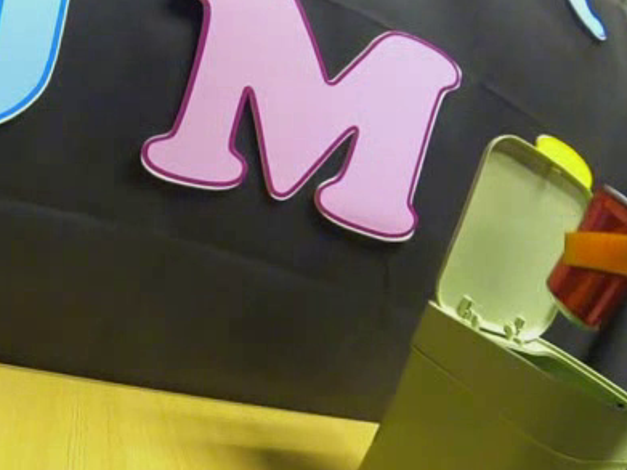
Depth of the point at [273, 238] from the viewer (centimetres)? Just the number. 62.3
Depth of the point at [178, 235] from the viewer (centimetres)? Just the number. 57.5
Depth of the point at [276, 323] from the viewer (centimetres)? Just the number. 66.6
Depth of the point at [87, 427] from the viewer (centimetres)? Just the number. 50.6
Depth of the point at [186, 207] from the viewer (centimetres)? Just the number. 57.0
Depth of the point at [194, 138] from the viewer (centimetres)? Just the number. 55.2
